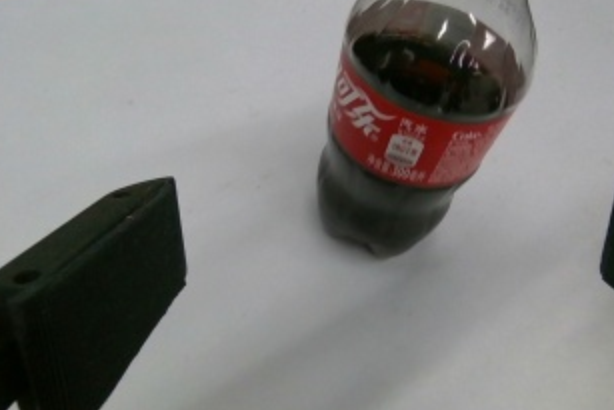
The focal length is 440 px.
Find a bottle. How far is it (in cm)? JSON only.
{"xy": [437, 65], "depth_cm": 11.9}
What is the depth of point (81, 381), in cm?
6.3
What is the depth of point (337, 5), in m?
0.311
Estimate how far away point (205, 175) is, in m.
0.213
